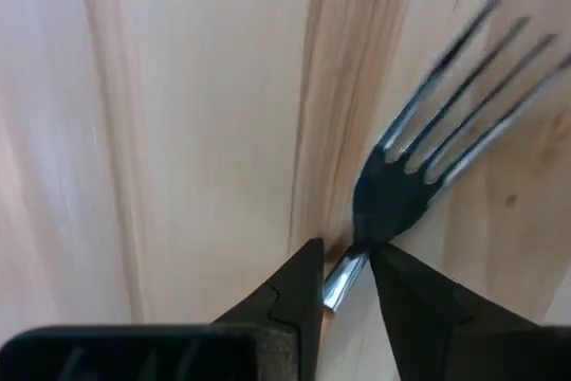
**The fork is how far from the camera?
1: 9.4cm 2: 5.3cm 3: 17.0cm**
1

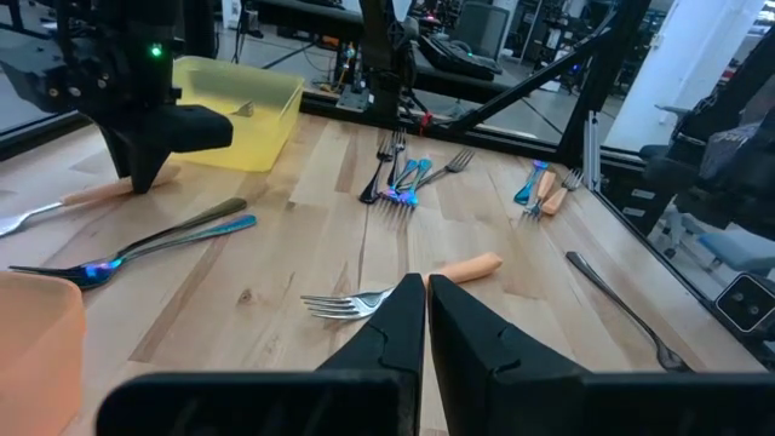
**The dark fork seen at <369, 195> is how far from the camera?
1: 47.2cm 2: 31.9cm**
1

